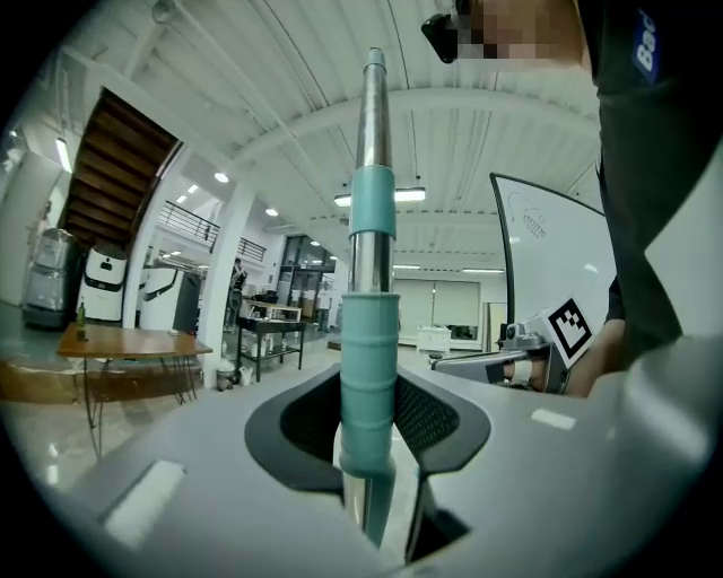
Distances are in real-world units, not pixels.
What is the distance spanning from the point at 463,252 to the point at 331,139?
153.91 inches

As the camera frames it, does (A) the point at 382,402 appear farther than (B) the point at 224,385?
No

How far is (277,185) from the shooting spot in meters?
2.228

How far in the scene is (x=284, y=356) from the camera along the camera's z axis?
10.436ft

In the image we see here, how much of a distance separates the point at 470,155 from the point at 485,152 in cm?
16.5

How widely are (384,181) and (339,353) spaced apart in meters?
4.458

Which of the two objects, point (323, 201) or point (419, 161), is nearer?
point (419, 161)

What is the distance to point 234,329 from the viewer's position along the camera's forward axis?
3553 millimetres

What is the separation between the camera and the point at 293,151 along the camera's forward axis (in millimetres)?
1636

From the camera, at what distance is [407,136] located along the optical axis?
1357mm

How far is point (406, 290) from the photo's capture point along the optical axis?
6137 mm

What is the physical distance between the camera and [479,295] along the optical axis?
527.0 cm

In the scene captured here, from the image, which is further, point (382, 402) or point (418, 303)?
point (418, 303)

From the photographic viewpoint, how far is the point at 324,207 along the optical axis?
281.8 centimetres

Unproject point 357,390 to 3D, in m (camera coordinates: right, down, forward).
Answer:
(-0.003, 0.049, 0.072)

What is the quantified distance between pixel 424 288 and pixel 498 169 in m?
4.758

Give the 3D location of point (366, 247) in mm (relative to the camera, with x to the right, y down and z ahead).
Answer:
(1, -17, 79)

